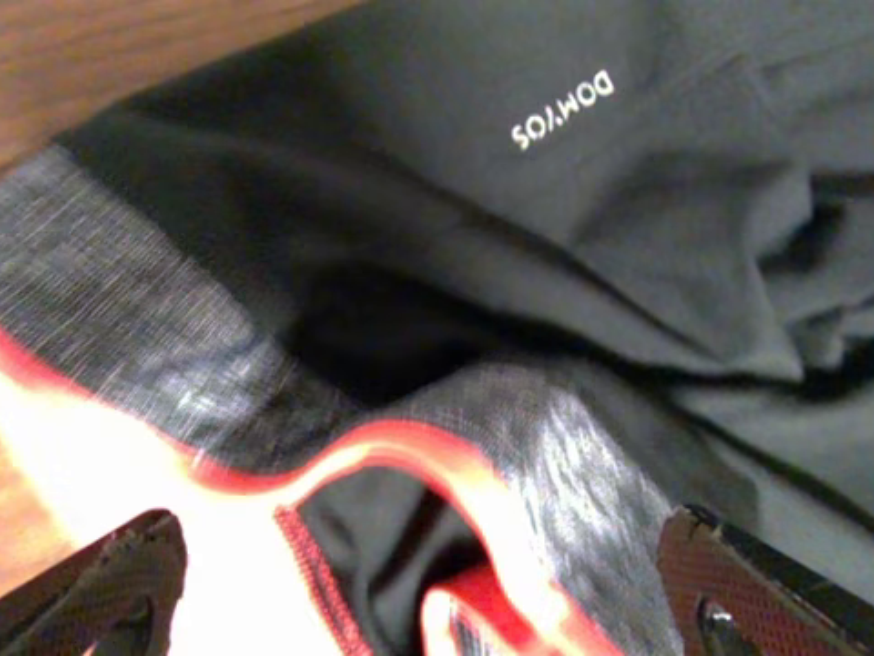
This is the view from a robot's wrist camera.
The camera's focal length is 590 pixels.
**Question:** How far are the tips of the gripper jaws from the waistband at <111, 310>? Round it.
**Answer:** approximately 4 inches

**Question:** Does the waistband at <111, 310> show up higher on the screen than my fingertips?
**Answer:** yes

